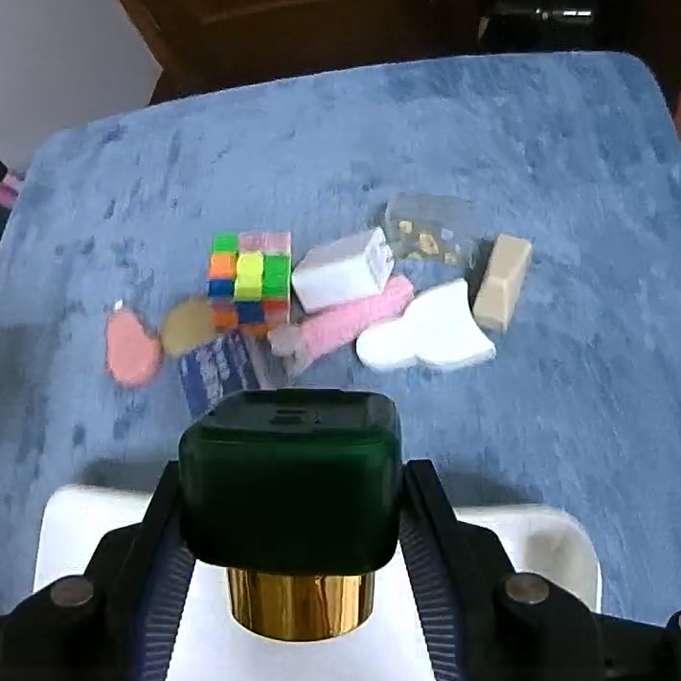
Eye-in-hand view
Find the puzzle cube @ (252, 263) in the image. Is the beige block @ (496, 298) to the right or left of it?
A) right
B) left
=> A) right
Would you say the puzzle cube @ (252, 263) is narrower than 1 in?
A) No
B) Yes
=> A) No
